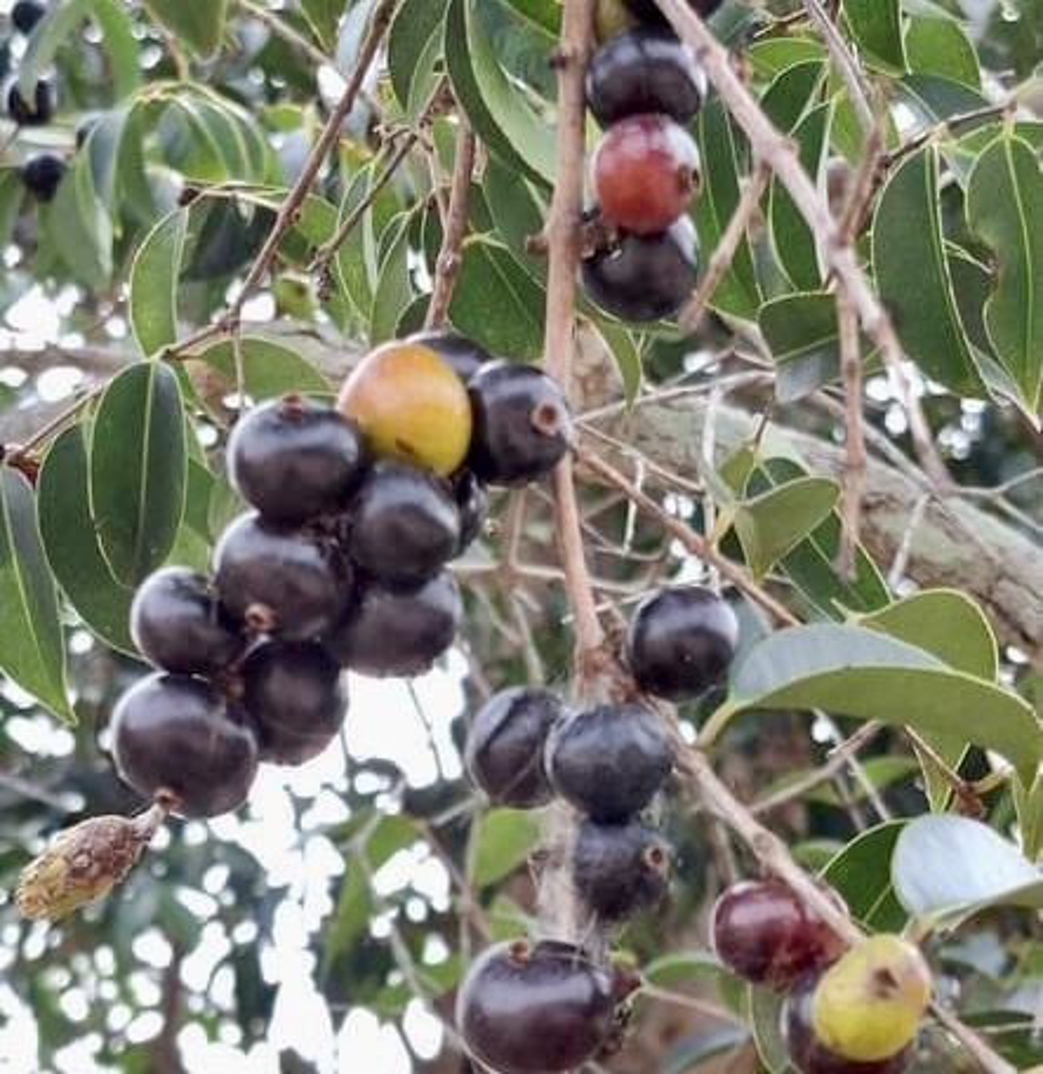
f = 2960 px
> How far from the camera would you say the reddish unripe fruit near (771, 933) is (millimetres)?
Somewhere near 441 millimetres.
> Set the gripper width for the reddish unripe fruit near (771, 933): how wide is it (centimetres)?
About 2 centimetres across.
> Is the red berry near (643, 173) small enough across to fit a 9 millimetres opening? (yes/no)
No.
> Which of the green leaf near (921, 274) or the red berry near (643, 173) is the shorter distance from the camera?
The red berry is closest.
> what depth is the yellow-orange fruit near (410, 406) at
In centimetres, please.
About 46 centimetres from the camera.
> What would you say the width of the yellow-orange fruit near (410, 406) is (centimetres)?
That'd be about 2 centimetres.
